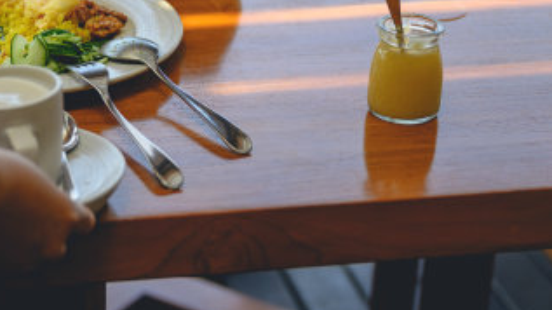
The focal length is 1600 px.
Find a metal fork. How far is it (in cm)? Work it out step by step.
Position in the image: (134, 133)
Endpoints: (80, 65), (180, 187)
Span in the image = sqrt((180 - 80)^2 + (187 - 65)^2) = 158 px
True span: about 13.4 cm
Distance = focal length * true span / span in the image = 1600 * 13.4 / 158 = 135.7 cm
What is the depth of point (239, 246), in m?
1.323
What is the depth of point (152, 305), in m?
2.351
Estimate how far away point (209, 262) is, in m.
1.323
